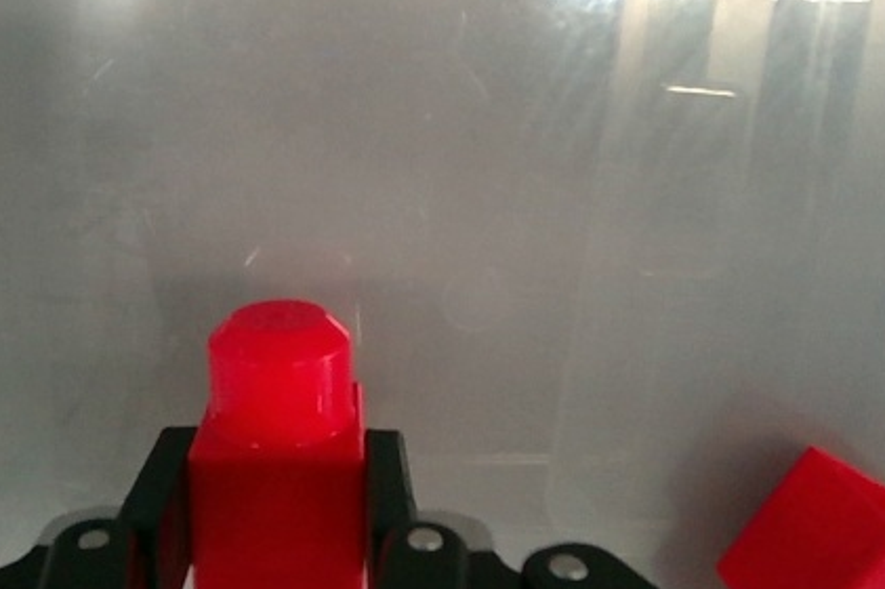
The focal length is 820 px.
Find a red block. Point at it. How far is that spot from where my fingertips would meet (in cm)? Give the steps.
Where the fingertips would meet: pixel (279, 508), depth ≈ 16.4 cm
Red block: pixel (274, 497), depth ≈ 14.2 cm
Forward = object depth − fingertip depth = 14.2 − 16.4 = -2.2 cm
Right of the fingertips ≈ 0.1 cm
Down from the fingertips ≈ -1.0 cm
Distance = √(forward² + right² + down²) = √((-2.2)² + 0.1² + (-1.0)²) = 2.4 cm
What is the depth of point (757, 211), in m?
0.17
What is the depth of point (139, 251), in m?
0.18
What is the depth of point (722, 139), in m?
0.17
